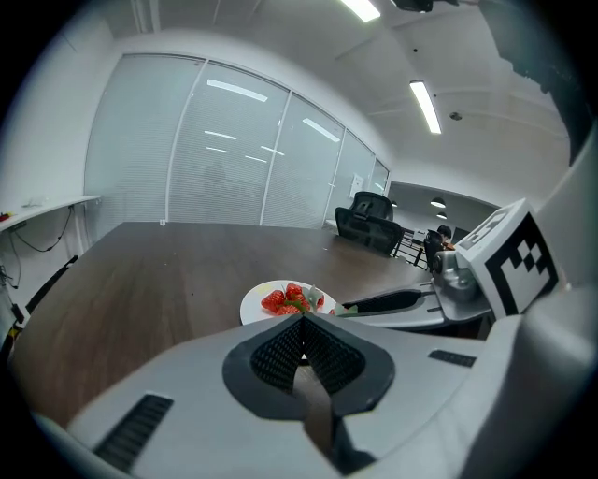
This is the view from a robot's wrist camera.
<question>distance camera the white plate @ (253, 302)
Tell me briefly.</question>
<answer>Approximately 19 centimeters.</answer>
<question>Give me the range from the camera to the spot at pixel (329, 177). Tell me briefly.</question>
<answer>Around 208 centimeters.</answer>
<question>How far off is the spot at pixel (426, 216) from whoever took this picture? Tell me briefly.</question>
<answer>I'd estimate 387 centimeters.</answer>
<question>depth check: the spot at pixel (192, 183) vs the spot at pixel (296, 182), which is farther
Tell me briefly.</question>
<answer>The farther one is the spot at pixel (296, 182).</answer>
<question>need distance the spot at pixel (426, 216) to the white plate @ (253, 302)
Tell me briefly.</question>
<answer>Close to 583 centimeters.</answer>
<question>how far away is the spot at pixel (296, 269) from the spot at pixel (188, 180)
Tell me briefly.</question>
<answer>About 158 centimeters apart.</answer>
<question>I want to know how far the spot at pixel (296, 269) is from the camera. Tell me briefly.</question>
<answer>Its depth is about 35 centimeters.</answer>
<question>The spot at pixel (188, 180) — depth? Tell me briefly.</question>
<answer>I'd estimate 117 centimeters.</answer>
